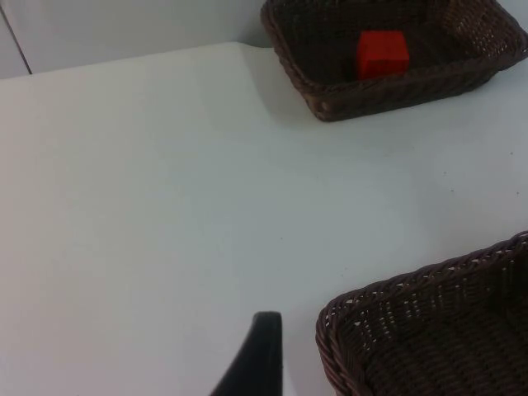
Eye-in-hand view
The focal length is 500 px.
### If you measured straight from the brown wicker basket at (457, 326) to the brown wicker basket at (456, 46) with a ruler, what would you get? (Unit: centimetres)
~39.9 centimetres

